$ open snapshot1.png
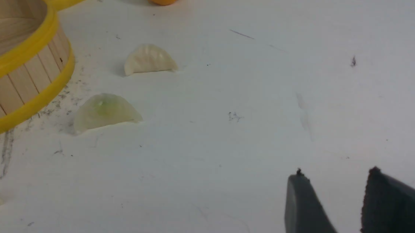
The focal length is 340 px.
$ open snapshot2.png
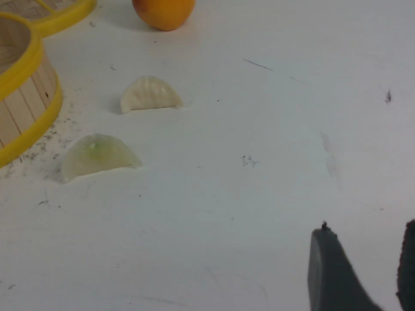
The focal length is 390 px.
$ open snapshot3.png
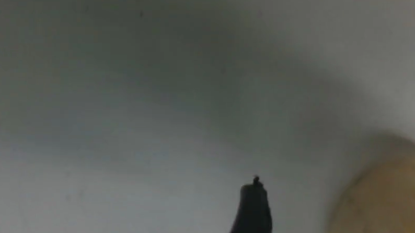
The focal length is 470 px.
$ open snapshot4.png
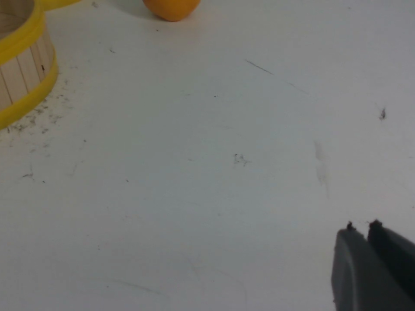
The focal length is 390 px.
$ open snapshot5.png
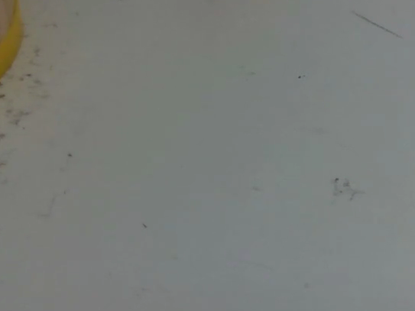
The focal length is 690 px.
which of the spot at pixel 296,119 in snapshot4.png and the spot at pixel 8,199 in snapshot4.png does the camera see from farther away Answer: The spot at pixel 296,119 in snapshot4.png
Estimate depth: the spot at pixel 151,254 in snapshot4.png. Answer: 24.9 cm
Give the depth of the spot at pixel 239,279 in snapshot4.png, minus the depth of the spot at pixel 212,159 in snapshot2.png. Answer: -8.6 cm
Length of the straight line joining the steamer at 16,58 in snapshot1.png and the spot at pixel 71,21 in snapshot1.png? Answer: 20.3 cm
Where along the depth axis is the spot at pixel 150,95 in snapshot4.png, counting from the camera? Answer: 38.3 cm
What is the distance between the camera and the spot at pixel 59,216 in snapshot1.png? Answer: 25.5 cm
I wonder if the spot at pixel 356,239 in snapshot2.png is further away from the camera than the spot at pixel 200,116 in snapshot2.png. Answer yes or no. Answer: No
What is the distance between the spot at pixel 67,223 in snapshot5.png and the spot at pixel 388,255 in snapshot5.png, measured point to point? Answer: 13.7 cm
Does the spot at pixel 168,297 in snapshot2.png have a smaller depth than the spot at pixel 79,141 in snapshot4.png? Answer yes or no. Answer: Yes
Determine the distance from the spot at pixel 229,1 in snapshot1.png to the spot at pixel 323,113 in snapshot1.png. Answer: 26.3 cm
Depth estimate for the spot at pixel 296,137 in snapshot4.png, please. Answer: 34.0 cm
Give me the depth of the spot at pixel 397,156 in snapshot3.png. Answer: 14.7 cm
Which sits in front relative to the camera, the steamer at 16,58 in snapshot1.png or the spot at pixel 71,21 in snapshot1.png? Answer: The steamer at 16,58 in snapshot1.png
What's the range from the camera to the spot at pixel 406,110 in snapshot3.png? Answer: 14.5 cm
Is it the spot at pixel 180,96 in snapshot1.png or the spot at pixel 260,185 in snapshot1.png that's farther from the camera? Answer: The spot at pixel 180,96 in snapshot1.png
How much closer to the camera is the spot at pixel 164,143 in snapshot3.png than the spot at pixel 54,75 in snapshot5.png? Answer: 24.2 cm
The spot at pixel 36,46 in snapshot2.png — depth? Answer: 36.5 cm
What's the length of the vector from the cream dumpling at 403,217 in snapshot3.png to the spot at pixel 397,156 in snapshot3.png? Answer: 2.3 cm
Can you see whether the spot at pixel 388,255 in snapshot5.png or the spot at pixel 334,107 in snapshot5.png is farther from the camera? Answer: The spot at pixel 334,107 in snapshot5.png
